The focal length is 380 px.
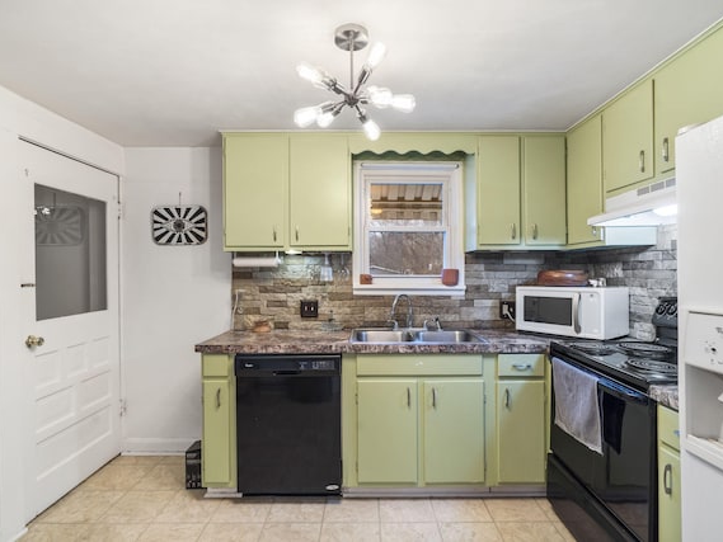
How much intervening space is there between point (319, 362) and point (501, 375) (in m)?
1.06

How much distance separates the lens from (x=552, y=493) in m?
2.18

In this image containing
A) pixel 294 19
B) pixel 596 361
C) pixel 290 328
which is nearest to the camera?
pixel 294 19

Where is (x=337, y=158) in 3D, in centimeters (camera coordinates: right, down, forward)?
(-16, -75, 257)

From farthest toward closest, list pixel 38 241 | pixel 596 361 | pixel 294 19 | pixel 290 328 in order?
pixel 290 328, pixel 38 241, pixel 596 361, pixel 294 19

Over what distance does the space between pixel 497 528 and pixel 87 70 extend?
9.99 ft

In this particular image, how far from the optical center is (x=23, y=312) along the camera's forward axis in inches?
80.3

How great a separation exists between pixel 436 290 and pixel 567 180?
1146 mm

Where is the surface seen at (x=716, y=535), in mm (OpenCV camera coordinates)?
(932, 694, 1009)

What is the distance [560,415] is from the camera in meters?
2.07

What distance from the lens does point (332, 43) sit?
1594 mm

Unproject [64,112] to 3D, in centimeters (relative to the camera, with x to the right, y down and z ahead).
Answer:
(-174, -93, 226)

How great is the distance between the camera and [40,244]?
2.20 metres

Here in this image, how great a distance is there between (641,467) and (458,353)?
95 centimetres

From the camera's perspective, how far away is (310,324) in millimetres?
2833

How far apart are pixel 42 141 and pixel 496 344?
282 centimetres

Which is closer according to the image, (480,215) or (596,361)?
(596,361)

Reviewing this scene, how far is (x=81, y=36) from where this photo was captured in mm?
1542

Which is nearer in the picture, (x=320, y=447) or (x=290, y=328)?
(x=320, y=447)

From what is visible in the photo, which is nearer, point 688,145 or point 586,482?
point 688,145

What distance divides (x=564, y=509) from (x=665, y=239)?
5.08ft

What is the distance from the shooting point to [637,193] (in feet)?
5.40

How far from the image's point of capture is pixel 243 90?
200 centimetres
